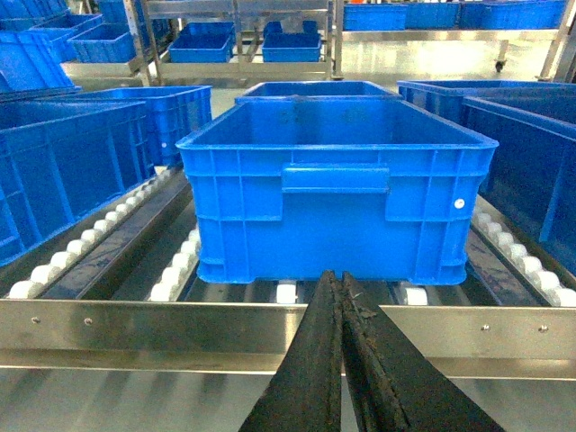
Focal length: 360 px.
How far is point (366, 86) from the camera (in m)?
1.02
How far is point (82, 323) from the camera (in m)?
0.37
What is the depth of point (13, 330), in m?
0.38
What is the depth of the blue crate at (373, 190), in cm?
36.8
